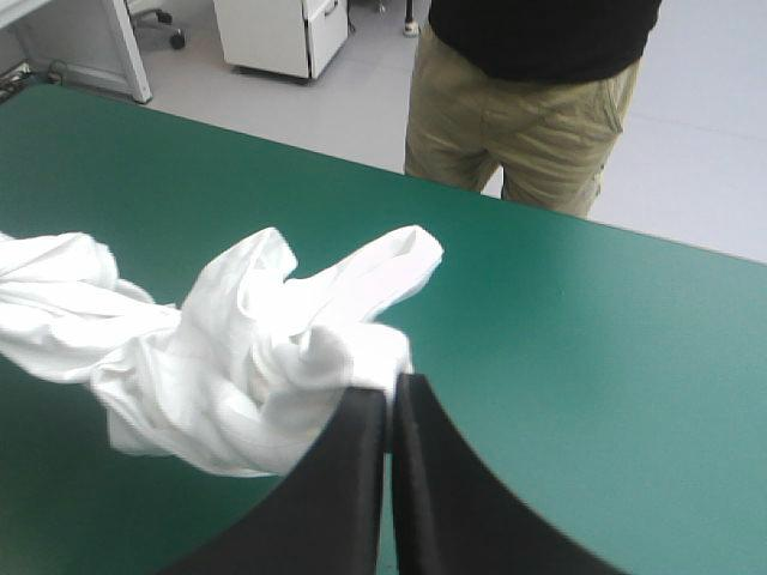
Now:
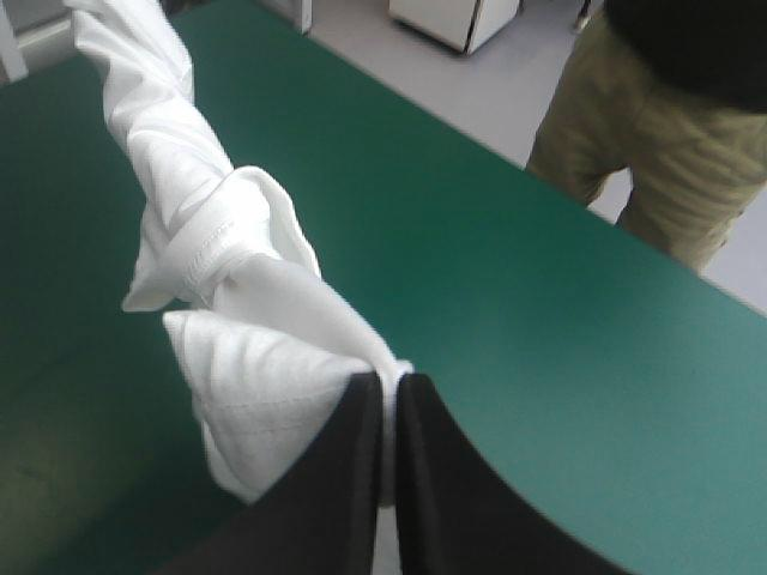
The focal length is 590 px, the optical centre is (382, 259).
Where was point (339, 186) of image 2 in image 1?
[184, 236]
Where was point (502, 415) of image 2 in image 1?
hidden
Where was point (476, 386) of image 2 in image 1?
hidden
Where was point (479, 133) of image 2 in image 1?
[346, 150]
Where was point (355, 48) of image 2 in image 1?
[202, 103]
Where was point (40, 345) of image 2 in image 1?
out of view
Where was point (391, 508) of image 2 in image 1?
on the gripper
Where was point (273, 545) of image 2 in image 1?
on the gripper
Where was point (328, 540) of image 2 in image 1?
on the gripper
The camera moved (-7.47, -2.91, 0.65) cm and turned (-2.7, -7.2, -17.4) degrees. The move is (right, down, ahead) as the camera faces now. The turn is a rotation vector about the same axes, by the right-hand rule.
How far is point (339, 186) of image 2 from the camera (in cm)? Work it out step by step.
In image 1: (184, 236)
Lens distortion: small
With the camera's turn undone = (184, 236) rotated by (2.7, 7.2, 17.4) degrees = (281, 164)
Disparity in x = 281 − 339 = -58 px
Pixels from centre = 281 − 382 = -101 px
Depth = (focal length × move right − pixels from centre × move ahead) / disparity = (590 × (-7.47) − (-101) × 0.65) / (-58) = (-4407.3 − (-65.65)) / (-58) = -4341.65 / (-58) = 74.9 cm
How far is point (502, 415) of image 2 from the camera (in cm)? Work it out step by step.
In image 1: hidden, so can't triangulate
Depth ≈ 59.1 cm
